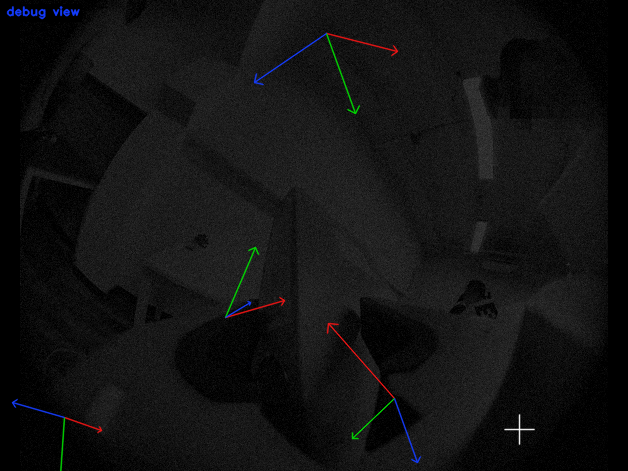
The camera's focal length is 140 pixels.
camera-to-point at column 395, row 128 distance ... 149 cm
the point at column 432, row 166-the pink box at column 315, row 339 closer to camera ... the pink box at column 315, row 339
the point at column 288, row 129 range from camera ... 119 cm
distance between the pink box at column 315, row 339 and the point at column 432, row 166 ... 286 cm
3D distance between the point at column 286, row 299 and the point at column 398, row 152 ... 262 cm
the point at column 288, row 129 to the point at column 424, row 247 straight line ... 495 cm
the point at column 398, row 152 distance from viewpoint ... 184 cm
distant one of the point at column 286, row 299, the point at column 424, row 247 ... the point at column 424, row 247
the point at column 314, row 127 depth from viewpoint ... 135 cm
